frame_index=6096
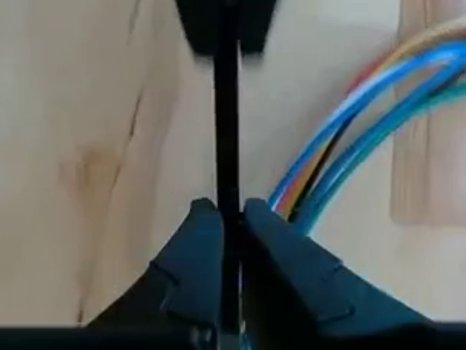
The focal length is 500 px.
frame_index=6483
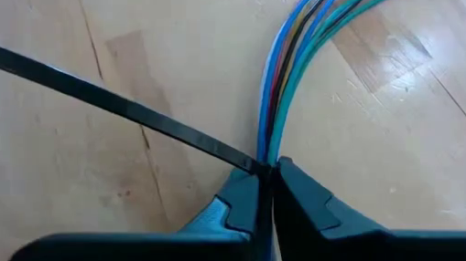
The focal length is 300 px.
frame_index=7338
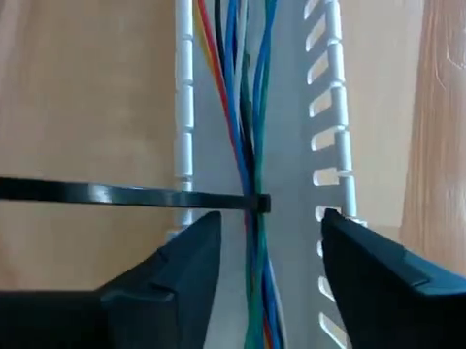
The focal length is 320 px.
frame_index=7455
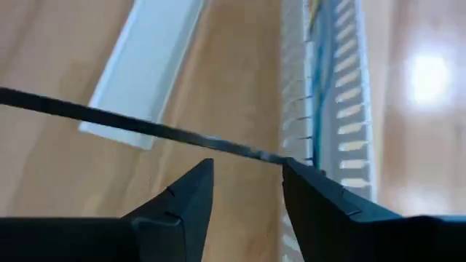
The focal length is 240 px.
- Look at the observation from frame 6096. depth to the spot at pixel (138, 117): 5.6 in
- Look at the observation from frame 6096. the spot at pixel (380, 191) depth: 6.8 in
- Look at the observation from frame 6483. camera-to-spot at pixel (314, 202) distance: 2.8 in
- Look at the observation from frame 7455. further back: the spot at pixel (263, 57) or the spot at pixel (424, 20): the spot at pixel (424, 20)
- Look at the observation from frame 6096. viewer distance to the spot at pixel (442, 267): 7.2 in
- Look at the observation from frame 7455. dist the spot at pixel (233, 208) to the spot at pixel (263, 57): 5.3 in
